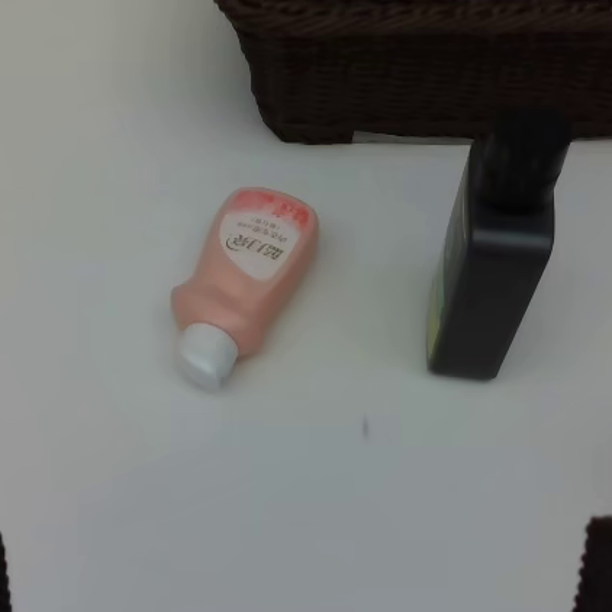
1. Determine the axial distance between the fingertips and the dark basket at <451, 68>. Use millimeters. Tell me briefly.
392 mm.
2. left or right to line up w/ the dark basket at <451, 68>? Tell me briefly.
Easy: right.
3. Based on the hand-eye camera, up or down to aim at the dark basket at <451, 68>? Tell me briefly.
Up from the camera's view.
